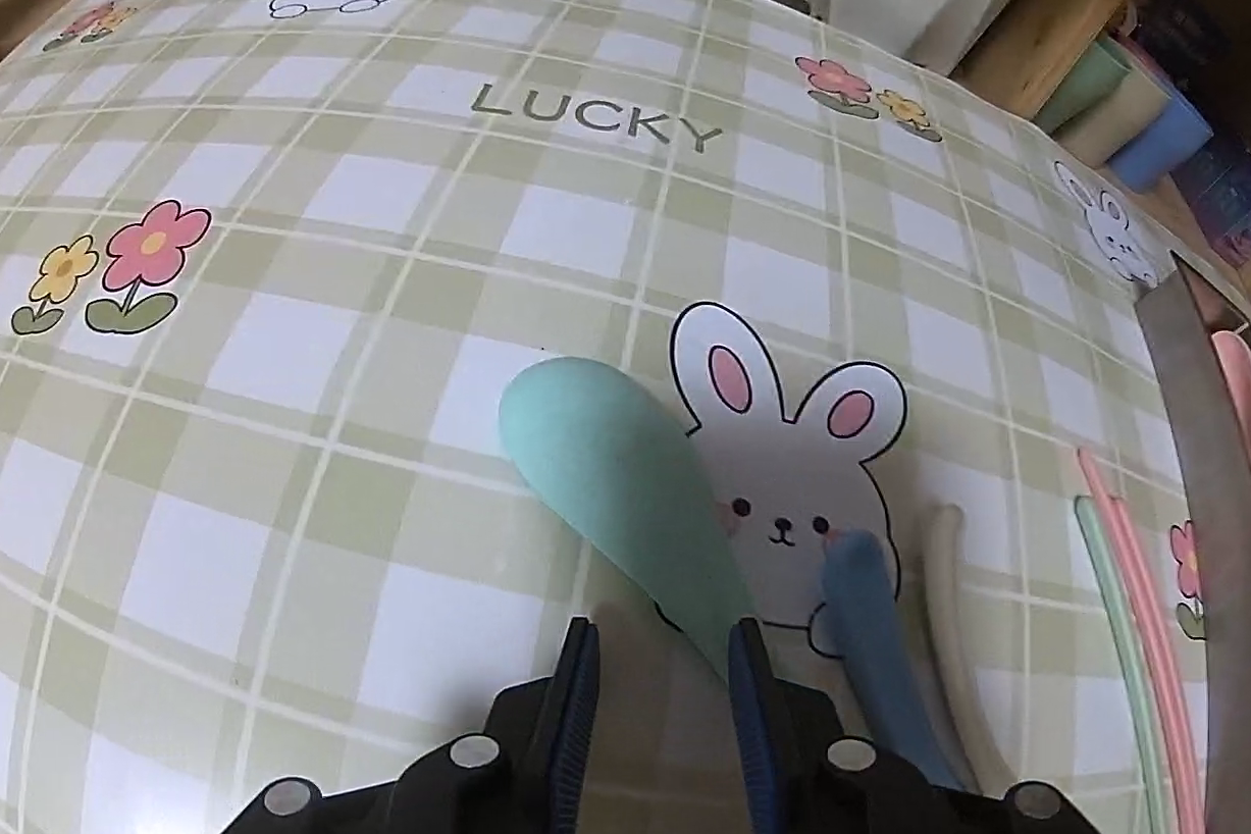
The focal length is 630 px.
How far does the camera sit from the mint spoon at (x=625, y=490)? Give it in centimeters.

13.8

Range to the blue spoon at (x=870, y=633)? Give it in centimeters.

14.3

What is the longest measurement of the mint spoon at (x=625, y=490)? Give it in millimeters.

77

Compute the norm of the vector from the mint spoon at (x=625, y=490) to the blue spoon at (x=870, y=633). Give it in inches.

2.7

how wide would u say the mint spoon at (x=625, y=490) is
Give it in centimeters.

3.3

